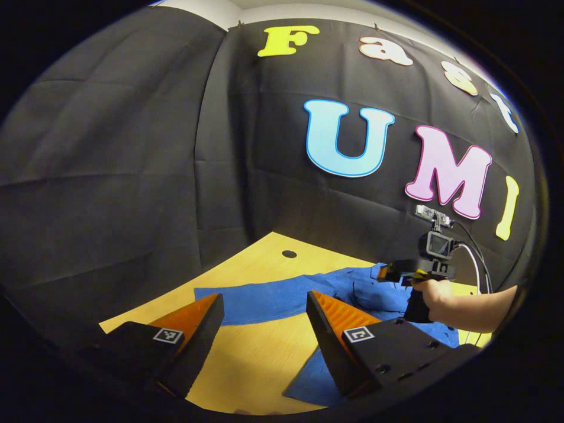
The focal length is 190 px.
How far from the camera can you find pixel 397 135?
555mm

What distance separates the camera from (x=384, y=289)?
453 millimetres

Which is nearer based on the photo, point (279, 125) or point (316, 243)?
point (279, 125)

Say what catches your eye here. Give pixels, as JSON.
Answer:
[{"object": "cable", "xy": [477, 277]}]

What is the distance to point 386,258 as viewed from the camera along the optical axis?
666 mm

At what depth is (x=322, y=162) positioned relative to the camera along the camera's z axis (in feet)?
2.225

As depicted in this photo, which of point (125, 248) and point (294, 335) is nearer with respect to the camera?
point (294, 335)

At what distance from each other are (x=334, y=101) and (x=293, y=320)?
2.607 ft

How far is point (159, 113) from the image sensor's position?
1.660 ft

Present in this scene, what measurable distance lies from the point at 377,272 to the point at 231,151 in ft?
2.615

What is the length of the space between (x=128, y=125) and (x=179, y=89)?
0.884 feet

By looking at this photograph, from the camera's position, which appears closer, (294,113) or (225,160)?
(294,113)

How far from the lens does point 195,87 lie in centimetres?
57.0

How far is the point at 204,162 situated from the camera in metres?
0.728

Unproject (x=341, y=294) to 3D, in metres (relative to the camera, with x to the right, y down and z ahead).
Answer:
(0.164, 0.249, 0.447)

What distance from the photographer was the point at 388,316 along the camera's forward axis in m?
0.351

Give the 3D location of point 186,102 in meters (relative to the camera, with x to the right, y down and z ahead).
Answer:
(-0.370, -0.512, 0.575)

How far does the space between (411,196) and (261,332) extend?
673 mm
